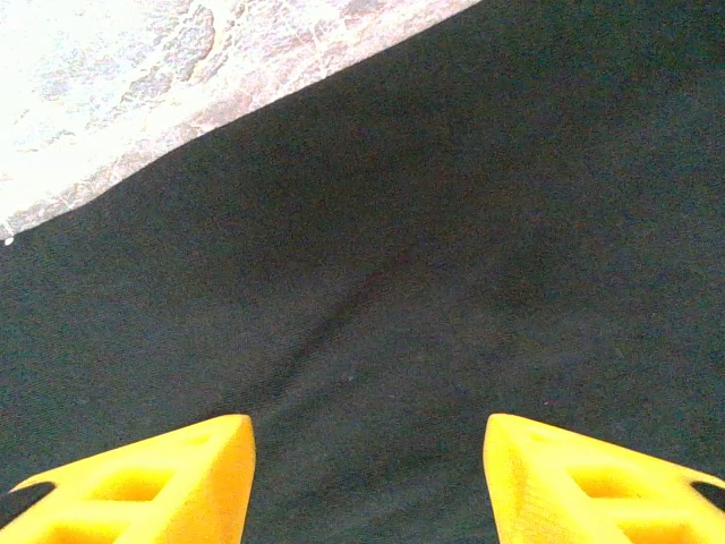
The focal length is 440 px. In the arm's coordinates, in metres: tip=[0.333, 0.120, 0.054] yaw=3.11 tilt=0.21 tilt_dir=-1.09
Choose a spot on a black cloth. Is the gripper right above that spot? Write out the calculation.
Black cloth: at (467, 229)
Where the gripper would land: (382, 353)
Offset right in the picture ≈ 0.023 m
Offset up in the picture ≈ 0.037 m
Picture right, in the arm's axes = (cos(yaw), sin(yaw)) = (cos(3.11), sin(3.11)) = (-1.000, 0.032)
Picture up, in the arm's axes = (-sin(yaw), cos(yaw)) = (-0.032, -1.000)
Move = offset right × picture right + offset up × picture up = 0.023 × (-1.000, 0.032) + 0.037 × (-0.032, -1.000) = (-0.024, -0.036) m
Target = tip + move = (0.333, 0.120) + (-0.024, -0.036) = (0.309, 0.084) m
Length of the move = √((-0.024)² + (-0.036)²) = 0.043 m
Lined up (within 0.02 m)? 0.043 ≥ 0.02, so no
